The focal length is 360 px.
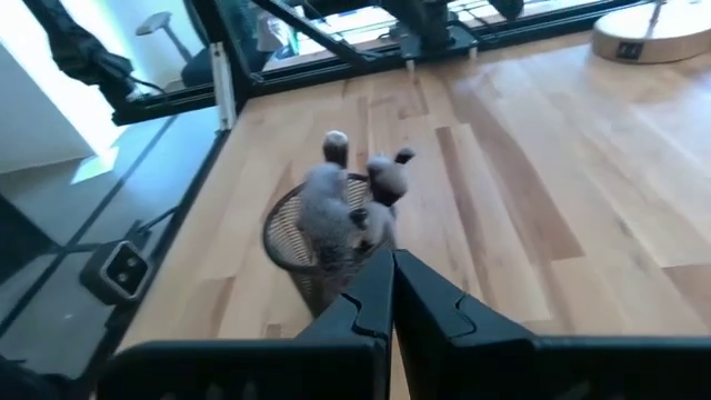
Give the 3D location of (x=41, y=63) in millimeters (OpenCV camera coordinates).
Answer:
(-2085, -882, 2311)

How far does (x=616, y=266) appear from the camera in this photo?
0.900 ft

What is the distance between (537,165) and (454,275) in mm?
166

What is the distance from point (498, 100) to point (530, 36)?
212mm

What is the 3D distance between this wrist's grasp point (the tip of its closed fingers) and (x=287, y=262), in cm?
12.2

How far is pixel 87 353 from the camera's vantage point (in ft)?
1.023

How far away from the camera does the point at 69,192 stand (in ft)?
7.720

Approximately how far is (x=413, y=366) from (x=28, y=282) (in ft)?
7.786

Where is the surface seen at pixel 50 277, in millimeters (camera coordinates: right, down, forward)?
(-1534, 378, 1746)

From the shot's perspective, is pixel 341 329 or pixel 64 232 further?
pixel 64 232

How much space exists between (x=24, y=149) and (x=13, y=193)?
1.045 feet

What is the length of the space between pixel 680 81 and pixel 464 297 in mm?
540

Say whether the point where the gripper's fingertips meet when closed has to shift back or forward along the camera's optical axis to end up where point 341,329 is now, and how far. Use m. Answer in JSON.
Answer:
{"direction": "back", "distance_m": 0.049}

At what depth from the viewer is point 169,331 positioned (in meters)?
0.315

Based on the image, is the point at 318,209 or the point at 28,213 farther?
the point at 28,213

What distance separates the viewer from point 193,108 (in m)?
0.697

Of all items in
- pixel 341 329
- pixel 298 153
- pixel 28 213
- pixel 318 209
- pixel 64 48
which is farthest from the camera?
pixel 28 213

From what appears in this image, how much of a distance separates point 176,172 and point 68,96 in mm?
2706

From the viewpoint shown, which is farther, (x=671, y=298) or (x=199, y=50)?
(x=199, y=50)

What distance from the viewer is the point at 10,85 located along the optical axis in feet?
7.440

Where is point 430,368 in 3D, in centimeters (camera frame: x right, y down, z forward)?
(1.3, 3.2, 6.8)

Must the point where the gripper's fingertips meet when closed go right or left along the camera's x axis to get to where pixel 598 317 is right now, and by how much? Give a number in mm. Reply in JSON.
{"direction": "right", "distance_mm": 153}

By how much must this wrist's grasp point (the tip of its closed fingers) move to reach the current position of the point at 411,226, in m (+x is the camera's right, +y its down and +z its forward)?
(0.036, 0.007, 0.241)

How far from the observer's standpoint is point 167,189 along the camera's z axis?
494 millimetres

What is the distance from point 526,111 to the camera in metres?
0.457

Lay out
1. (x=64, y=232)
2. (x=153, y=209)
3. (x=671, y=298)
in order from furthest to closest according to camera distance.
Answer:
(x=64, y=232) → (x=153, y=209) → (x=671, y=298)

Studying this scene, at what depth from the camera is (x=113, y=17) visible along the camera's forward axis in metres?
2.391
